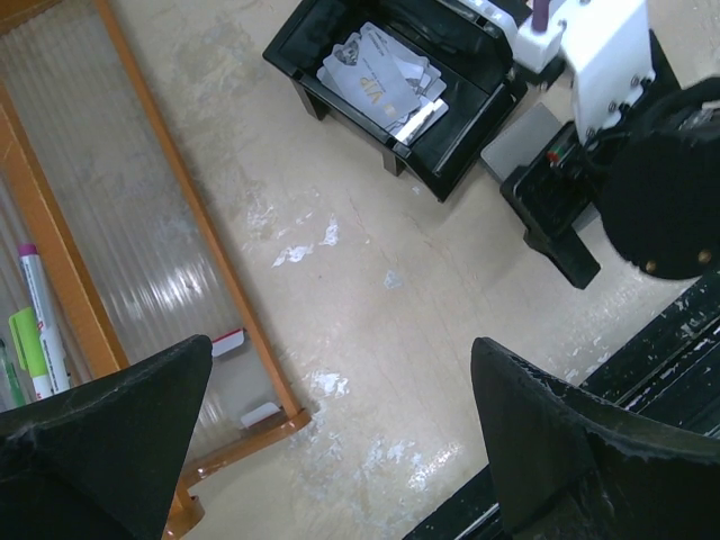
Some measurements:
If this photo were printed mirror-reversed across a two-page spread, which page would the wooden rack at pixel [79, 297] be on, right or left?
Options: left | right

right

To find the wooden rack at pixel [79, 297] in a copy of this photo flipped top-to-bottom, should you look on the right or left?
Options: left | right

left

